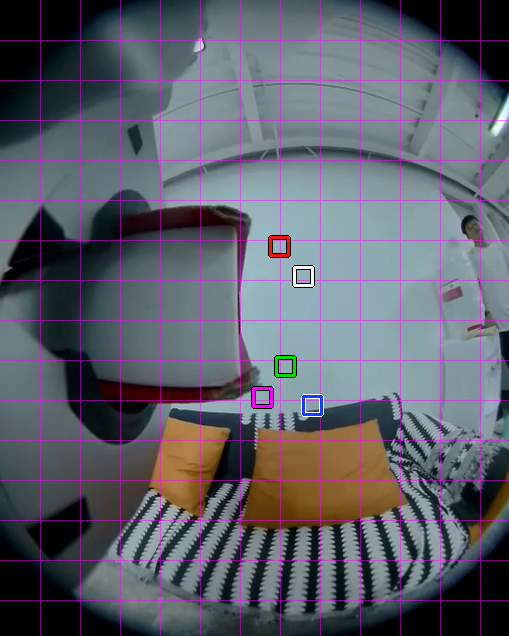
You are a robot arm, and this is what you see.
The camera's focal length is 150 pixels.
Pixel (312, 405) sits 0.603 metres from the camera.
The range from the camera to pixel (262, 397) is 0.652 metres.
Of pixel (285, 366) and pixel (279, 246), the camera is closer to pixel (285, 366).
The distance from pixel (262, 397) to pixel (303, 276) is 0.616 metres.
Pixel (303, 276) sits 0.716 metres from the camera.
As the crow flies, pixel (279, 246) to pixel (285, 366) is 0.608 metres.
